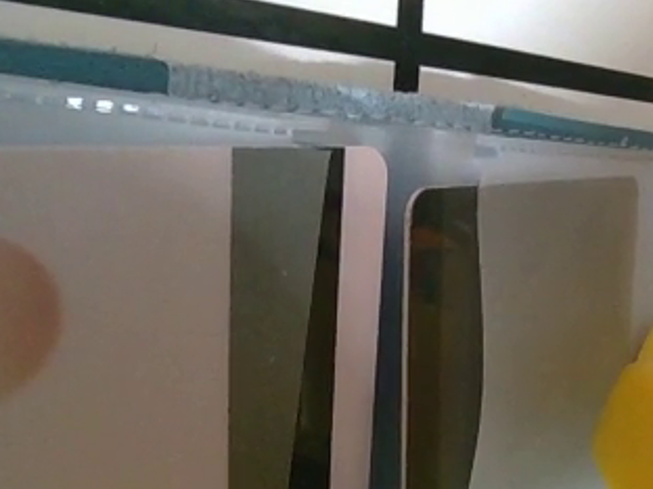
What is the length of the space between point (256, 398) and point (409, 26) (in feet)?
0.157

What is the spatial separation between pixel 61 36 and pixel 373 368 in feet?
0.150

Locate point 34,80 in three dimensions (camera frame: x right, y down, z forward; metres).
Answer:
(-0.025, -0.014, 0.075)

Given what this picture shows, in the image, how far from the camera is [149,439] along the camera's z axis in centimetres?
7.7

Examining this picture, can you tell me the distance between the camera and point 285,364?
0.085 metres

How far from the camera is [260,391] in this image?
84mm

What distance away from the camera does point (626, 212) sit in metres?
0.124

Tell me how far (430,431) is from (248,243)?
3.6 centimetres

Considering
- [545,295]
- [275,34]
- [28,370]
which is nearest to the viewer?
[28,370]

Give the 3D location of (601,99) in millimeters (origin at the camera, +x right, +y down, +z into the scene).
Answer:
(42, -22, 123)

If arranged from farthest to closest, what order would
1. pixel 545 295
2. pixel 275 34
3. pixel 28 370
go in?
pixel 545 295, pixel 275 34, pixel 28 370

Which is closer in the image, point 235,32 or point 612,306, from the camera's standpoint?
point 235,32

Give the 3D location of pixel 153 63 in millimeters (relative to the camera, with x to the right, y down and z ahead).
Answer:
(-16, -17, 83)

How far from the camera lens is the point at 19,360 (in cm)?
7.0

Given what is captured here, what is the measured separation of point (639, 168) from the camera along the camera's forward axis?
0.127 meters

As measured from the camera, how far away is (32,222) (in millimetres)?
69

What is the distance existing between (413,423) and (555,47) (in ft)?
0.186

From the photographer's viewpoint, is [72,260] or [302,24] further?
[302,24]

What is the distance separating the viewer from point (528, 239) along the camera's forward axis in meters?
0.108

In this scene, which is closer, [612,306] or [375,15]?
[375,15]

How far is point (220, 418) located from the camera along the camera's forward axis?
81 millimetres

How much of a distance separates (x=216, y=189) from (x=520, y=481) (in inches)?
2.50

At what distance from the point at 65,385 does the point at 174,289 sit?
1.2 centimetres
